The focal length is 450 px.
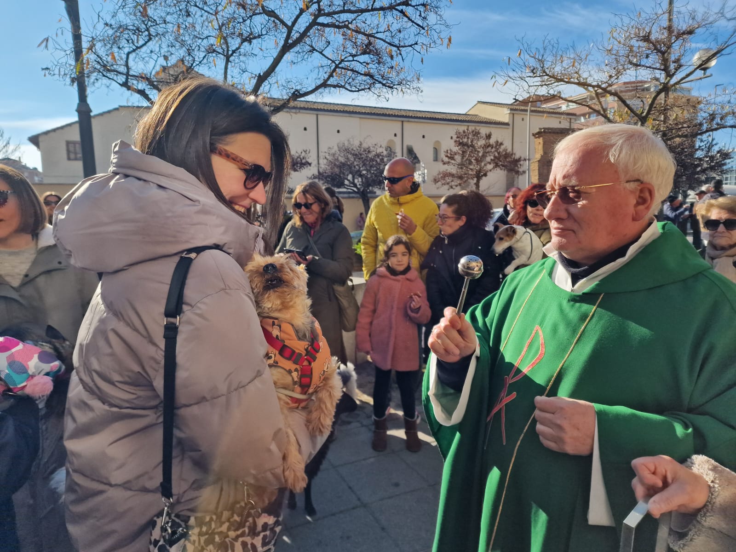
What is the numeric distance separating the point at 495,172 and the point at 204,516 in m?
46.6

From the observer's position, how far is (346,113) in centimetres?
4122

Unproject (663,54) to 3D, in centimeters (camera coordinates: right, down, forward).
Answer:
(572, -429, 873)

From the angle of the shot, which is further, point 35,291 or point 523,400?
point 35,291

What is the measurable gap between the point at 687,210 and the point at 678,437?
1035 cm

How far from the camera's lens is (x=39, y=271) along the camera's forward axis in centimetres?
253

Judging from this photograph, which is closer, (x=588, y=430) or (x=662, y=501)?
(x=662, y=501)

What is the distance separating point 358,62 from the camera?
7.26 m

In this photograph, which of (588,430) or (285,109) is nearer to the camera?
(588,430)

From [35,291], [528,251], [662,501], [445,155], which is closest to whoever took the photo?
[662,501]

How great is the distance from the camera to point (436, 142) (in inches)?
1783

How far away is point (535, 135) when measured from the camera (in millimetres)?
13906

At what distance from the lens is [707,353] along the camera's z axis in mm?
1341

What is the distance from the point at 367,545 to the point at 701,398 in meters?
2.28

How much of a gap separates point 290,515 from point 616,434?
2.54 m

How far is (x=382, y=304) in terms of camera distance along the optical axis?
4.18m

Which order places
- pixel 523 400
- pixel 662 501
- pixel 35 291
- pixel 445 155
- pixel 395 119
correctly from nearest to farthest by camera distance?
pixel 662 501 < pixel 523 400 < pixel 35 291 < pixel 445 155 < pixel 395 119

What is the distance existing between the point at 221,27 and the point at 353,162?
1047 inches

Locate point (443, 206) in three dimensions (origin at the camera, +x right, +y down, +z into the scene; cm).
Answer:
(71, -65, 423)

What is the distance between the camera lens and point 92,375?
1.21 metres

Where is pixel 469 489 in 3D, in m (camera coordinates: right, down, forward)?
(0.42, 0.88, 1.85)

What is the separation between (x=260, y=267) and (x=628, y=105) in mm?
10055

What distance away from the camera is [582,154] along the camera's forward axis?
1.61 metres
